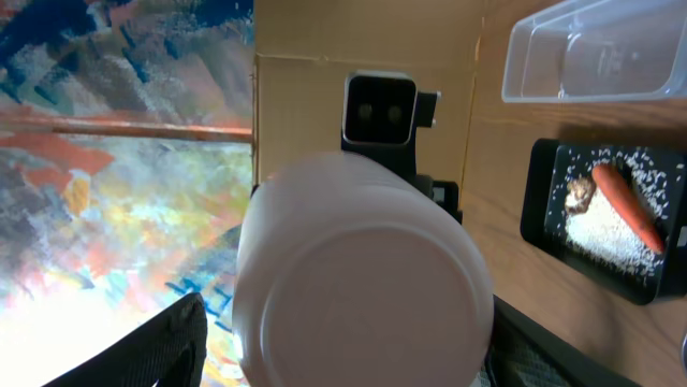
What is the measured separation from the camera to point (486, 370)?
0.289ft

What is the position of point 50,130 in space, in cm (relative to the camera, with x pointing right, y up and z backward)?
(-78.3, 16.5, -93.3)

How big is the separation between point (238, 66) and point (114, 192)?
50.5 centimetres

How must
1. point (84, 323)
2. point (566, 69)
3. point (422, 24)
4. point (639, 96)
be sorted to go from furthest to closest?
point (84, 323), point (422, 24), point (566, 69), point (639, 96)

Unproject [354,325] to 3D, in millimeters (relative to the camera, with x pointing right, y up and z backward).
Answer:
(3, -30, -80)

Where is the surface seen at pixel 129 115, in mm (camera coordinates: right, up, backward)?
(-571, 206, -936)

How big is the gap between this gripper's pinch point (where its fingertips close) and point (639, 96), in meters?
0.44

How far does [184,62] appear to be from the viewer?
0.91m

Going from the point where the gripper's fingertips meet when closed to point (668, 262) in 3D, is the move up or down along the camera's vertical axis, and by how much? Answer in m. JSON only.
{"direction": "down", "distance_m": 0.043}

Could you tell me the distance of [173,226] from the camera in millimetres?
1011

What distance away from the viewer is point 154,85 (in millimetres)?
923

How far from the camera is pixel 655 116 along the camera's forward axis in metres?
0.44

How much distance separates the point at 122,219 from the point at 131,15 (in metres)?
0.55

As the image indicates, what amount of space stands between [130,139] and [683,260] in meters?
1.13

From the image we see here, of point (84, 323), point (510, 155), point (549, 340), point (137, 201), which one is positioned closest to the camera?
point (549, 340)

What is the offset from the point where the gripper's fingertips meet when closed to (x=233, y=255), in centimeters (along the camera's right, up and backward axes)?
(-31.9, -15.5, -94.5)

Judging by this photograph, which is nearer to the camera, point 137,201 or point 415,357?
point 415,357

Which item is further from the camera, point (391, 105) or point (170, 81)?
point (170, 81)

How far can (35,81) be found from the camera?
0.90 metres

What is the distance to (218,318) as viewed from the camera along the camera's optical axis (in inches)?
42.66

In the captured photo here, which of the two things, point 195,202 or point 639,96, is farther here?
point 195,202

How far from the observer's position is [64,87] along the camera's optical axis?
0.91 meters

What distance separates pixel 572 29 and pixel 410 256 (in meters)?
0.68

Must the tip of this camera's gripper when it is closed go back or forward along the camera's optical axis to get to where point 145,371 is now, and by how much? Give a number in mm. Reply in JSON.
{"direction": "back", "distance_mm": 32}

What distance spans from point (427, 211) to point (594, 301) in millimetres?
589

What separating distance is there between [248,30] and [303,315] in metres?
0.97

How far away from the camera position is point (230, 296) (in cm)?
106.9
